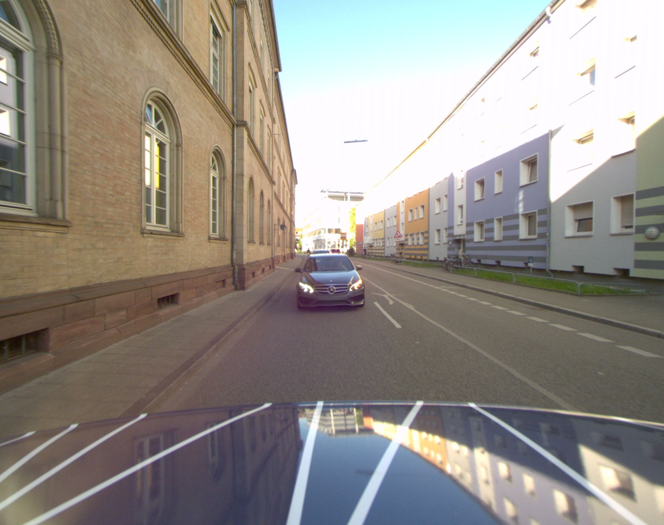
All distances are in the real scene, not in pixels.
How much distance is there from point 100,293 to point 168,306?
212cm

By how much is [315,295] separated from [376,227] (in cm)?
4431

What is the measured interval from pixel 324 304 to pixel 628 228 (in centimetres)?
1111

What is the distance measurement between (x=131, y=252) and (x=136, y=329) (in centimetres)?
132

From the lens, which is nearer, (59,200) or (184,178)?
(59,200)

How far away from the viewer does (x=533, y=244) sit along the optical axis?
580 inches

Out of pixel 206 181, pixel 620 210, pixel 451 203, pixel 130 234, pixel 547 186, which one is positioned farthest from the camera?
pixel 451 203

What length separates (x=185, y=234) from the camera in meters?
6.81

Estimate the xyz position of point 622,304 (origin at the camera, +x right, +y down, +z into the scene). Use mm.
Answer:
(8514, 1223, 9076)

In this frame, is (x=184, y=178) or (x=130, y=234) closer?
(x=130, y=234)

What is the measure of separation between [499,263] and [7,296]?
65.3 ft

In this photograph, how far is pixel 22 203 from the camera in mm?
3296

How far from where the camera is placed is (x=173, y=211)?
6398 millimetres

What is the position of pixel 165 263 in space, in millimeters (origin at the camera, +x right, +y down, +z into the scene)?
(-3496, 30, 5997)

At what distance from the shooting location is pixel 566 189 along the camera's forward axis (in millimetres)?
12746

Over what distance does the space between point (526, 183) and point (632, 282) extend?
685cm

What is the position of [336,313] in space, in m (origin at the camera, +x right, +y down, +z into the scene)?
(0.09, 1.35, 7.92)

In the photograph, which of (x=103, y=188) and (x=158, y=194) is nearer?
(x=103, y=188)

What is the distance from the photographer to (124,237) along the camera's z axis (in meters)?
4.74

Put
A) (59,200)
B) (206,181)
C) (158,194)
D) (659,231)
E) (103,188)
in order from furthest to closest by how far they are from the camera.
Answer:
(659,231) → (206,181) → (158,194) → (103,188) → (59,200)

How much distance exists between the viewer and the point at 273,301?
32.8ft

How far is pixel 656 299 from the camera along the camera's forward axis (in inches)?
367

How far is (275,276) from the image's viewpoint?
16.7 metres
